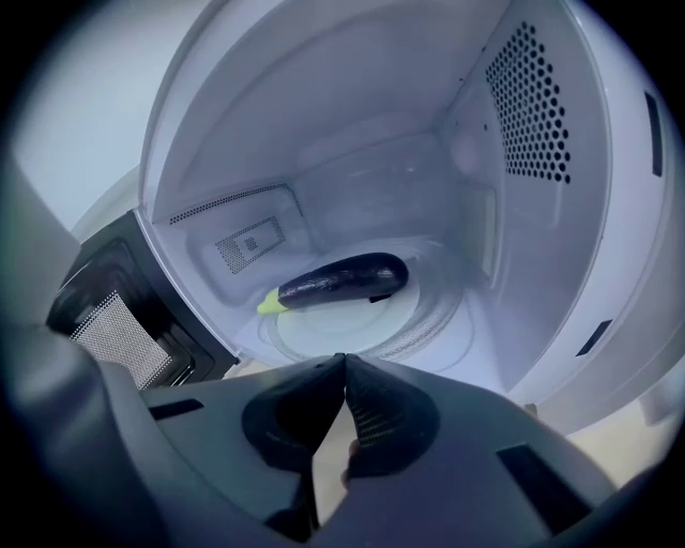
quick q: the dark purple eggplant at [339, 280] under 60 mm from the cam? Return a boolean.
false
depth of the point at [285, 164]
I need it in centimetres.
21.4
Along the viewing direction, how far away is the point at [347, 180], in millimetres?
256
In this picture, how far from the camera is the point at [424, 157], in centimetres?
19.4
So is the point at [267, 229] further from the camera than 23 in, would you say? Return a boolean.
false
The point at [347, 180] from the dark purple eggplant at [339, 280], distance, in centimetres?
20.5
